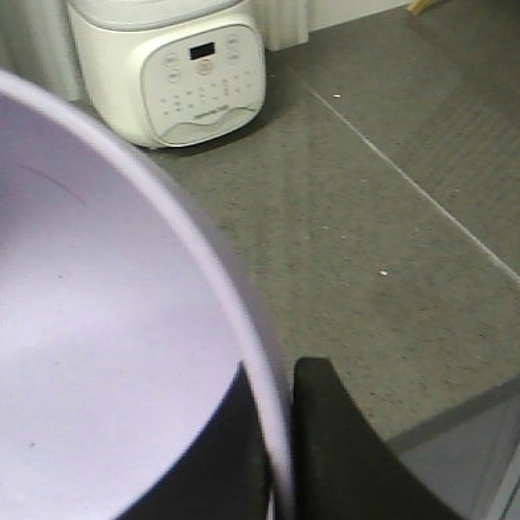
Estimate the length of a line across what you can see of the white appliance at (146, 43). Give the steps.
Real size ≈ 21.4 cm
Edges: (80, 56), (254, 23)
Apparent size = √((254 − 80)² + (56 − 23)²) = 177 px
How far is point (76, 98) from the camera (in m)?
0.930
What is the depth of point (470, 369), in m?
0.557
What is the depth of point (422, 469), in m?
0.618
